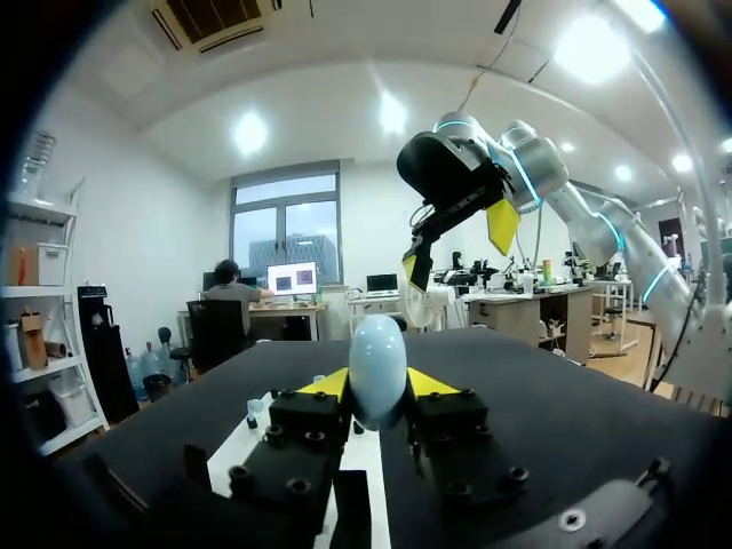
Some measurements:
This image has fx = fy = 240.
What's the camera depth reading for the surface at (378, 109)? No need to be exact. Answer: 1.8 m
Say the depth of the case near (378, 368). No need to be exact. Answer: 0.1 m
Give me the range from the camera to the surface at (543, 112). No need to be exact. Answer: 1.5 m
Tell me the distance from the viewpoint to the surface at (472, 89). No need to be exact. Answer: 1.5 m
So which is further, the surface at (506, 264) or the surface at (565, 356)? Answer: the surface at (506, 264)
